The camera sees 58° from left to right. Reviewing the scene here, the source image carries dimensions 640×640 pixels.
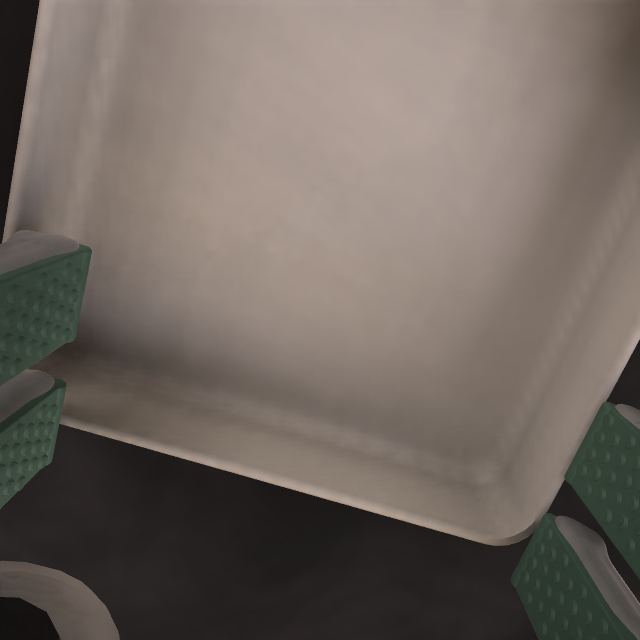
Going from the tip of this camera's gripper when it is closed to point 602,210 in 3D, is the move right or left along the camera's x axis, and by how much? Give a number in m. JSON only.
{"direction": "right", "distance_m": 0.067}

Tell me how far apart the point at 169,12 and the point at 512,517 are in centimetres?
14.0

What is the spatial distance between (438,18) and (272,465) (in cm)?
10.5

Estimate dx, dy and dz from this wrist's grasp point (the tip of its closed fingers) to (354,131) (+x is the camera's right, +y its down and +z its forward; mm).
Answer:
(8, -66, 4)

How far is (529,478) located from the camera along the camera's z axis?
0.140 meters

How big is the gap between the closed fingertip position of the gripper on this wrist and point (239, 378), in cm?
3.2

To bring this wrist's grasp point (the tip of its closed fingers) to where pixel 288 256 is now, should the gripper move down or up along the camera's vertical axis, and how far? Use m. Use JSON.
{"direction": "up", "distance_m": 0.039}

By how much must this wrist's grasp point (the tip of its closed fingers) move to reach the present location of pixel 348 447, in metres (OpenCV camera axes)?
(0.008, 0.010, 0.025)

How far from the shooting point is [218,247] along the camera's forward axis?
13.9 cm

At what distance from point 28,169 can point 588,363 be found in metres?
0.125

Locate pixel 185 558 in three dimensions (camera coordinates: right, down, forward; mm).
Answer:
(-40, 71, 171)

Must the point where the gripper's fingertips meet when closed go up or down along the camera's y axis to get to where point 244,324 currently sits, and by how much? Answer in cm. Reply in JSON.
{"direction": "up", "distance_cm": 2.2}

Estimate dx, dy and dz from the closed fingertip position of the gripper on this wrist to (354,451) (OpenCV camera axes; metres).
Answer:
(0.009, 0.011, 0.024)

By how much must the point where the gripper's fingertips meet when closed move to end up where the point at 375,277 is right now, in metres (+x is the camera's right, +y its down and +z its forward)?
(0.014, -0.034, 0.014)

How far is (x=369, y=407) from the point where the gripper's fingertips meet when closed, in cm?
2.9

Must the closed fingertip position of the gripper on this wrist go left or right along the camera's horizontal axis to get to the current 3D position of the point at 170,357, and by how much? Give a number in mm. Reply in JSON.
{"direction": "left", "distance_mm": 38}

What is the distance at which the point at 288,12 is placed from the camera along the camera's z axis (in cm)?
12.3

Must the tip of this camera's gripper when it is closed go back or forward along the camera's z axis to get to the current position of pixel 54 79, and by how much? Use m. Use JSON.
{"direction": "back", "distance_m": 0.018}

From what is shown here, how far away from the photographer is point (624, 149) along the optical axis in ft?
0.432

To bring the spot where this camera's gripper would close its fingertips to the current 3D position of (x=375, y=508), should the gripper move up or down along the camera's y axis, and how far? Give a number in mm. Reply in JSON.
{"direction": "down", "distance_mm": 20}
